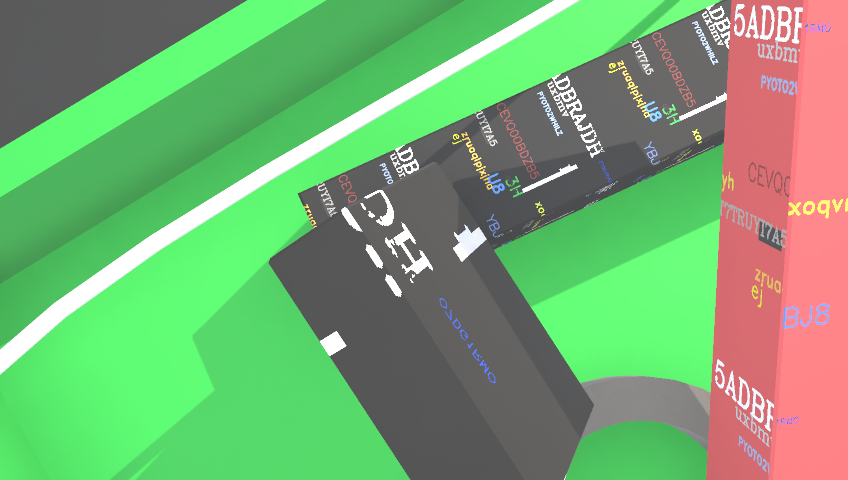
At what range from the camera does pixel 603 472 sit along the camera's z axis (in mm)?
339

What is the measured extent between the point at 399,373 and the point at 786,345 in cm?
9.7

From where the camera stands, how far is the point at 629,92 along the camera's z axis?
0.310 meters

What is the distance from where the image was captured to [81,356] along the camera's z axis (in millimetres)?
345

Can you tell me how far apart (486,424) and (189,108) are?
14.1 cm

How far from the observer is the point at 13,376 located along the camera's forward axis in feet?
1.128

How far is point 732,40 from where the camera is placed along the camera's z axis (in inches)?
9.92

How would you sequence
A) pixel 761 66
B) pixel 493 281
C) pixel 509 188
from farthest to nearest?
pixel 509 188
pixel 493 281
pixel 761 66

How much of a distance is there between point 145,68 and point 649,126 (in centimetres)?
15.7

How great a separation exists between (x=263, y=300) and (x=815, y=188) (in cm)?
19.5

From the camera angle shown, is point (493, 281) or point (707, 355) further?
point (707, 355)

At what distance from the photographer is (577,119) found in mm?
309

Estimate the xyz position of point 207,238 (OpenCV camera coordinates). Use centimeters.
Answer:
(-7.9, -0.1, 35.0)

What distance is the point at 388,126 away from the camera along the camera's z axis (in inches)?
13.97

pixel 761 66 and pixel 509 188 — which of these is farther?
pixel 509 188

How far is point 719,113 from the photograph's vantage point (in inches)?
12.16

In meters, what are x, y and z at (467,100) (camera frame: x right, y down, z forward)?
(0.016, -0.052, 0.356)

